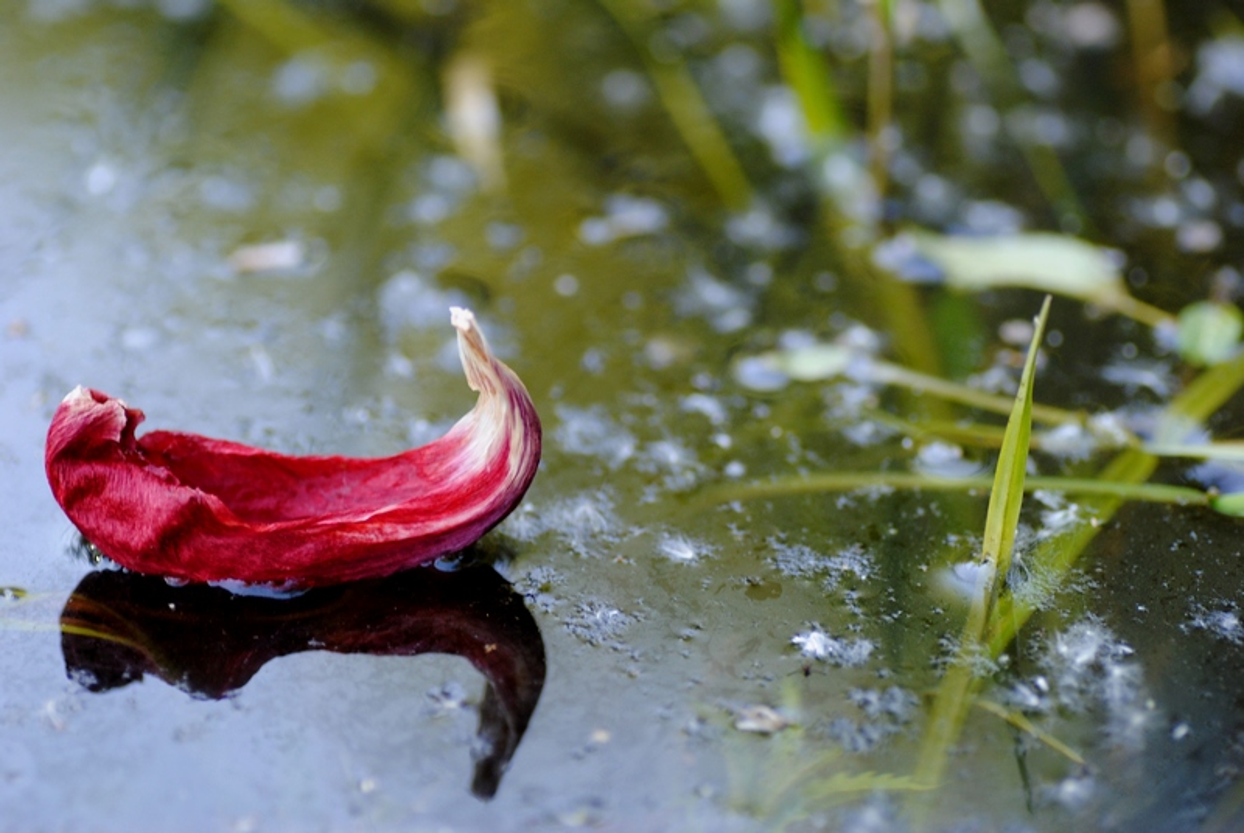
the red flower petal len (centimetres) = 5.0
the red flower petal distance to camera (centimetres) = 18.9
